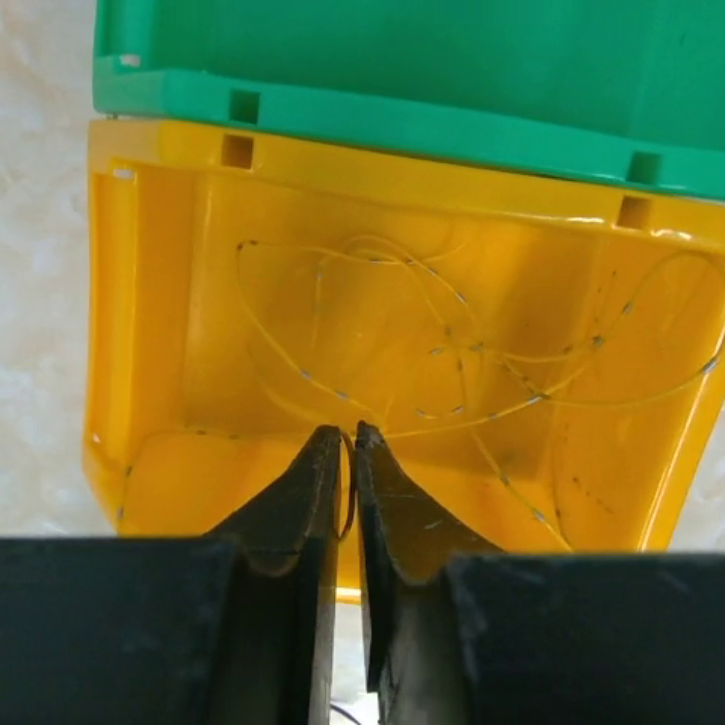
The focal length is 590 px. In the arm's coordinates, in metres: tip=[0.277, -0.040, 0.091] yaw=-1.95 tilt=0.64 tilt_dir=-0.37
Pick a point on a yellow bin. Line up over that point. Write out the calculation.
Yellow bin: at (154, 302)
Going straight down, the gripper lands at: (351, 367)
Gap right in the picture ≈ -0.062 m
Gap up in the picture ≈ 0.029 m
Picture right, in the arm's axes = (cos(yaw), sin(yaw)) = (cos(-1.95), sin(-1.95)) = (-0.370, -0.929)
Picture up, in the arm's axes = (-sin(yaw), cos(yaw)) = (0.929, -0.370)
Move = gap right × picture right + gap up × picture up = -0.062 × (-0.370, -0.929) + 0.029 × (0.929, -0.370) = (0.050, 0.047) m
Goal = tip + move = (0.277, -0.040) + (0.050, 0.047) = (0.327, 0.007) m
Length of the move = √(0.050² + 0.047²) = 0.069 m
Lined up before the move (within 0.02 m)? 0.069 ≥ 0.02, so no
